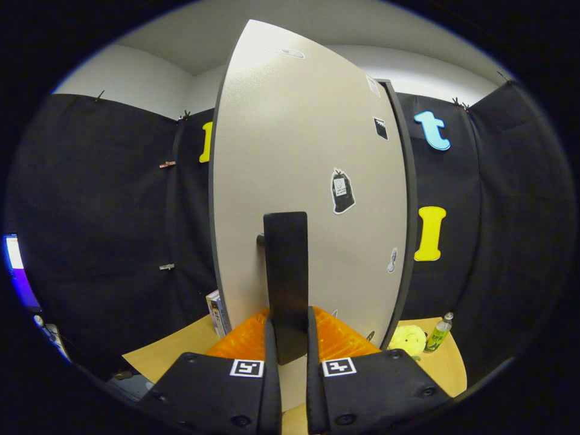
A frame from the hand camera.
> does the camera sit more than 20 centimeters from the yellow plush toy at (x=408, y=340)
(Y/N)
Y
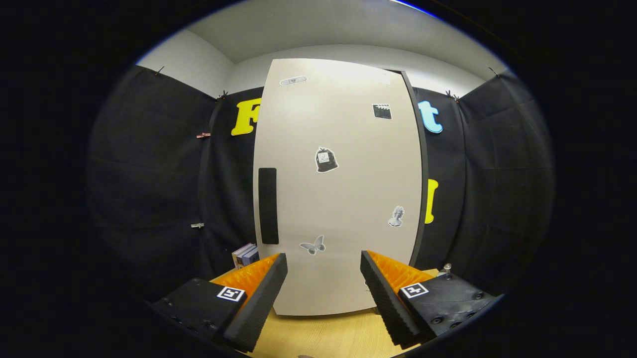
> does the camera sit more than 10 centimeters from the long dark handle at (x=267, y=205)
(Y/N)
Y
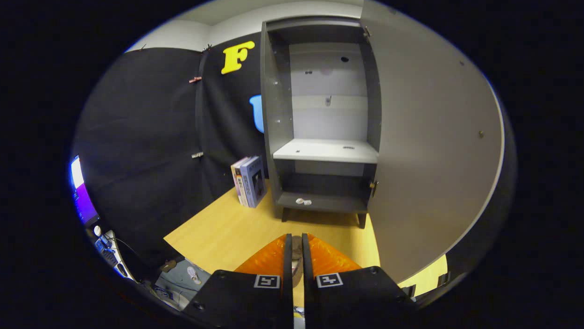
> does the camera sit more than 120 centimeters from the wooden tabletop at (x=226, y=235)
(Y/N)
N
